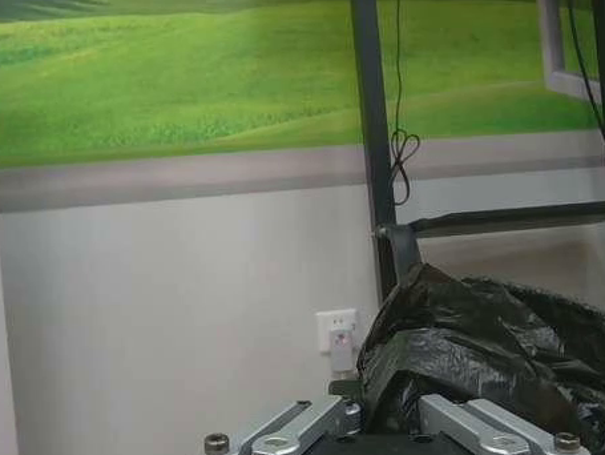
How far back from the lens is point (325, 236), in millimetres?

Around 1086 millimetres.

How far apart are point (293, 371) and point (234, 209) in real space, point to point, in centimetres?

Around 35.0 centimetres.

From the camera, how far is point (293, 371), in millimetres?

Around 1057 millimetres.

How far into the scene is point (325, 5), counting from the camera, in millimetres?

Around 1129 millimetres.

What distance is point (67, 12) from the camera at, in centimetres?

Around 109.3 centimetres.

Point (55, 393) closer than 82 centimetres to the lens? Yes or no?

No.

